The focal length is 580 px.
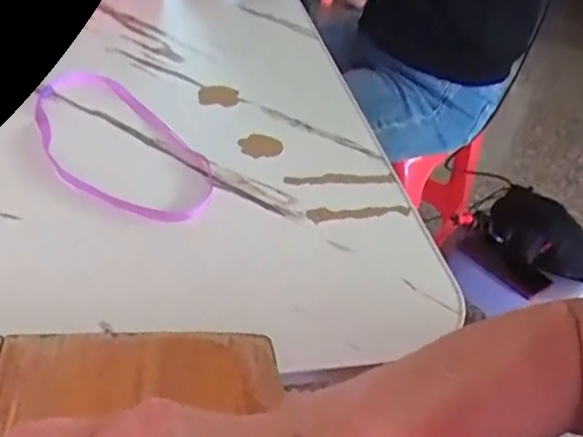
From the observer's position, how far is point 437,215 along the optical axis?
5.013 ft

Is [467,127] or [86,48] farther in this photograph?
[467,127]

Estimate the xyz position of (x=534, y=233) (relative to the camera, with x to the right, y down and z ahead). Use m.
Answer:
(0.449, 0.027, 1.068)

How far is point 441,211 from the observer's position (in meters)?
1.51

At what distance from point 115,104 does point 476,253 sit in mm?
800

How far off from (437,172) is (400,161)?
318mm

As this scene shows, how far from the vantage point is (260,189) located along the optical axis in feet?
1.64

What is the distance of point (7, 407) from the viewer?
10.69 inches

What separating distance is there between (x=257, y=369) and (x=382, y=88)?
0.78m

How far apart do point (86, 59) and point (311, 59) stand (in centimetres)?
28.0

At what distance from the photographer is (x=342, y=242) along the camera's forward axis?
45.4 centimetres

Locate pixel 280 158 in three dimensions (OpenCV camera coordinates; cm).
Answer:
(-1.0, -5.7, 54.7)

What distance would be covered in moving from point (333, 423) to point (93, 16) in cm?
68.1

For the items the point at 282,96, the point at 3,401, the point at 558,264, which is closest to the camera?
the point at 3,401

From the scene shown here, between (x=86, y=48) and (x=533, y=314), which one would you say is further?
(x=86, y=48)

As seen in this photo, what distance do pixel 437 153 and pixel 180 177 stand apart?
25.37 inches

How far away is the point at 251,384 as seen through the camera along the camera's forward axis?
309 mm

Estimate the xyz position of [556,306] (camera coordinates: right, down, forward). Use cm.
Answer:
(15.0, 5.0, 32.7)

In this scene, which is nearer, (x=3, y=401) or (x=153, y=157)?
(x=3, y=401)

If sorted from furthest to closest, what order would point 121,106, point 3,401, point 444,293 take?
point 121,106 > point 444,293 > point 3,401

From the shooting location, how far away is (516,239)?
108.6 cm

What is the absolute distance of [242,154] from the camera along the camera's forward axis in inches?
21.27

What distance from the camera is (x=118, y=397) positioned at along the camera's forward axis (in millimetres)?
287
